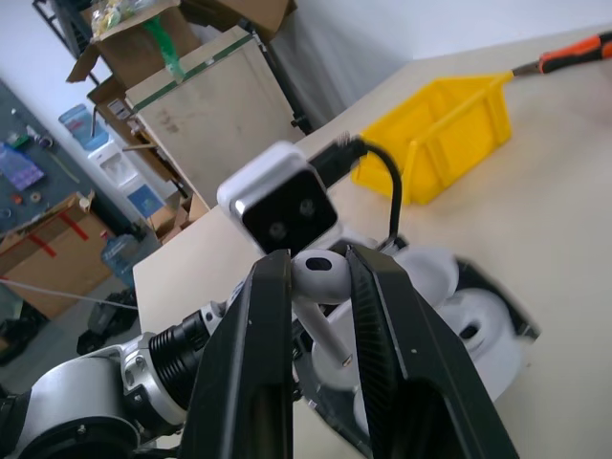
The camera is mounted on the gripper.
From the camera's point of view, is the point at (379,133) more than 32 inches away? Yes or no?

no

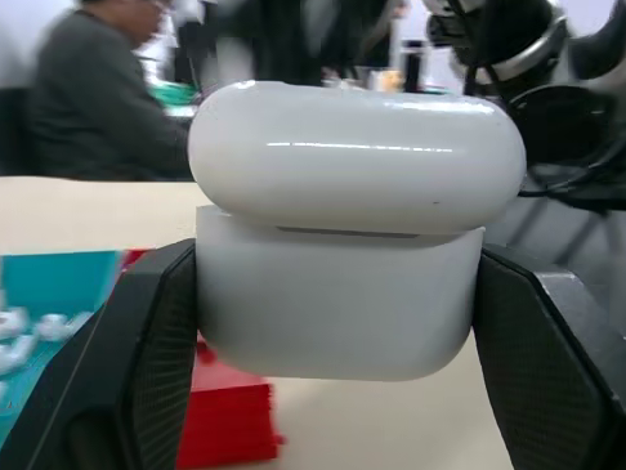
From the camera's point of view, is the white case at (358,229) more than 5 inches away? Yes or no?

no

